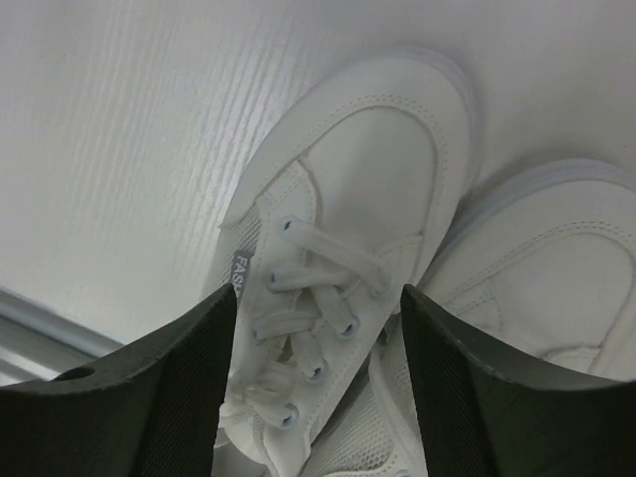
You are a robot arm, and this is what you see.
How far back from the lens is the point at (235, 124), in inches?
~7.9in.
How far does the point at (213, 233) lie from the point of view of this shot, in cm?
~21.8cm.
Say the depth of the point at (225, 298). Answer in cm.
~13.2cm.
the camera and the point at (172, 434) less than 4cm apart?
Nope.
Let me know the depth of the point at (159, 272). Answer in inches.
~9.1in.
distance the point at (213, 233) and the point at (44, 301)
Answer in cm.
~12.1cm.
